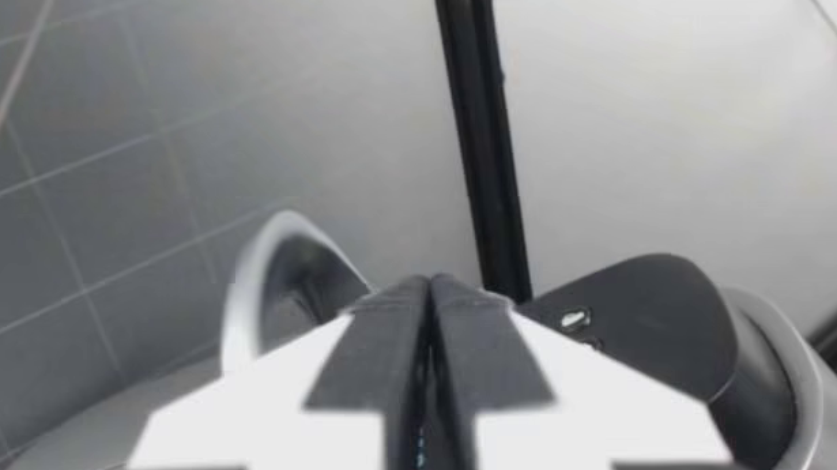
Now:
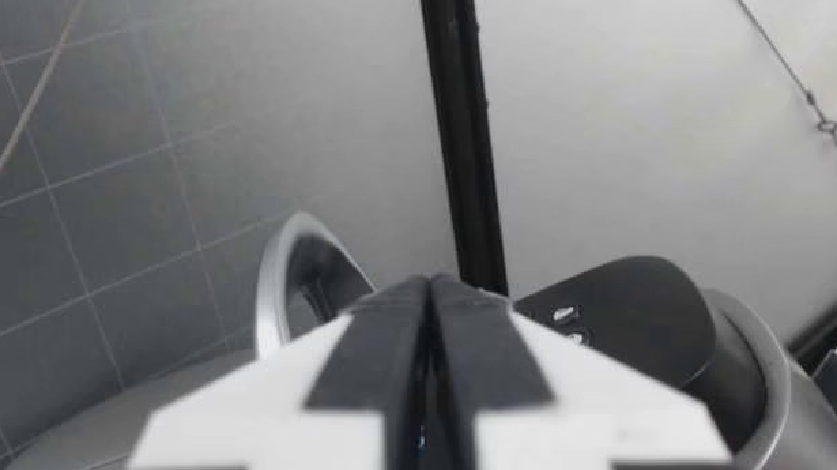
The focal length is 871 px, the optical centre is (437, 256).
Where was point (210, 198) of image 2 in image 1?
[209, 185]
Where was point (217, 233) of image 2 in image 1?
[218, 222]
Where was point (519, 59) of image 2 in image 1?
[539, 27]
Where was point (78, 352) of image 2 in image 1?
[75, 349]
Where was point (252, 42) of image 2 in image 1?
[248, 19]
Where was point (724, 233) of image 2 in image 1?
[767, 206]
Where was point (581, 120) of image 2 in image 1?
[609, 91]
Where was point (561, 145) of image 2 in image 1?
[588, 117]
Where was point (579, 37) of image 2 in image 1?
[604, 2]
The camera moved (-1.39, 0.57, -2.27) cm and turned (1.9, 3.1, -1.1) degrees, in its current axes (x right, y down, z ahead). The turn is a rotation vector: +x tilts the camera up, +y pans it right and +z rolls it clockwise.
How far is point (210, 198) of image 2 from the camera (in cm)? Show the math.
Same point in image 1: (209, 185)
Lens distortion: small
Corrected for the turn = (209, 185) rotated by (-1.9, -3.1, 1.1) degrees = (160, 208)
Shift in x = 160 - 210 = -50 px
Pixels from centre = 160 - 437 = -277 px
Depth = (focal length * move right - pixels from centre * move ahead) / shift = (871 * (-1.39) - (-277) * (-2.27)) / (-50) = (-1210.69 - 628.79) / (-50) = -1839.48 / (-50) = 36.8 cm
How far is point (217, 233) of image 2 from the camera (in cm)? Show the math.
Same point in image 1: (218, 222)
Lens distortion: small
Corrected for the turn = (218, 222) rotated by (-1.9, -3.1, 1.1) degrees = (168, 246)
Shift in x = 168 - 217 = -49 px
Pixels from centre = 168 - 437 = -269 px
Depth = (focal length * move right - pixels from centre * move ahead) / shift = (871 * (-1.39) - (-269) * (-2.27)) / (-49) = (-1210.69 - 610.63) / (-49) = -1821.32 / (-49) = 37.2 cm
